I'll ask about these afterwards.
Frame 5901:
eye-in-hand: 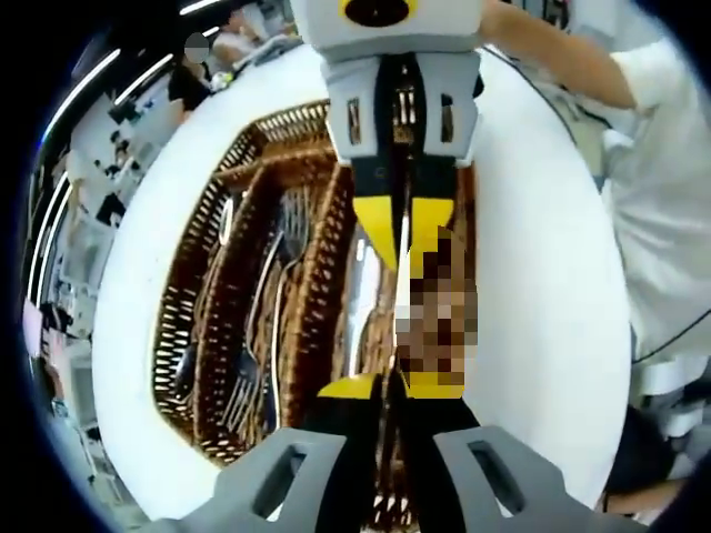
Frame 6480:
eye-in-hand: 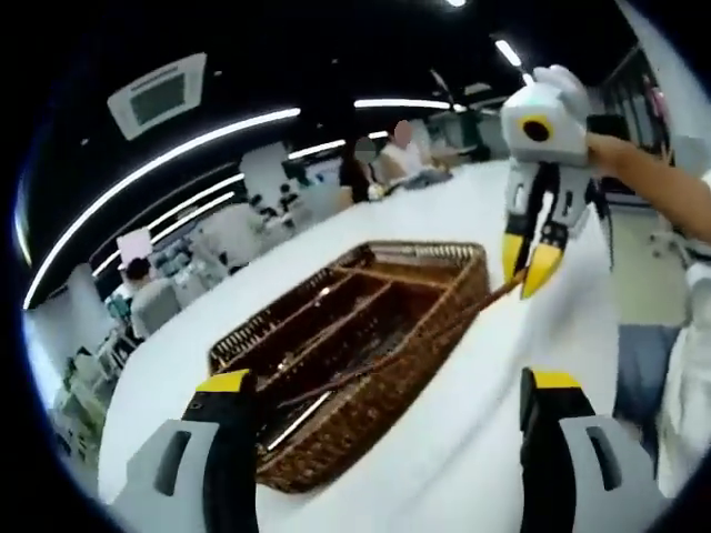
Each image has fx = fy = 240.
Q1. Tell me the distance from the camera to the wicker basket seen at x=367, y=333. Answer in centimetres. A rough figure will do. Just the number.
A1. 28

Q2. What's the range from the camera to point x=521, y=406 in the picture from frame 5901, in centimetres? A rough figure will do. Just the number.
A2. 13

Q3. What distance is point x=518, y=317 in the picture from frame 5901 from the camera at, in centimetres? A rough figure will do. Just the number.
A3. 16

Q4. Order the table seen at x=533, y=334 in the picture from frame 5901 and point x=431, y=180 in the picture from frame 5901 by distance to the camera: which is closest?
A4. point x=431, y=180 in the picture from frame 5901

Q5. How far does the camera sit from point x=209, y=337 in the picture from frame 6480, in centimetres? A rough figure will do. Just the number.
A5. 44

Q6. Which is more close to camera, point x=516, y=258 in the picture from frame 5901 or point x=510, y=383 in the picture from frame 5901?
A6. point x=510, y=383 in the picture from frame 5901

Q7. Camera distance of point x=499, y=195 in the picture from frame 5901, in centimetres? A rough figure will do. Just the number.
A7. 22

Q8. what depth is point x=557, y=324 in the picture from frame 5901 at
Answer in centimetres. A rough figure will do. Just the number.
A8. 15

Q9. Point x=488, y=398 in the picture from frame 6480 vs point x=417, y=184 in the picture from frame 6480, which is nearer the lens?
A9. point x=488, y=398 in the picture from frame 6480

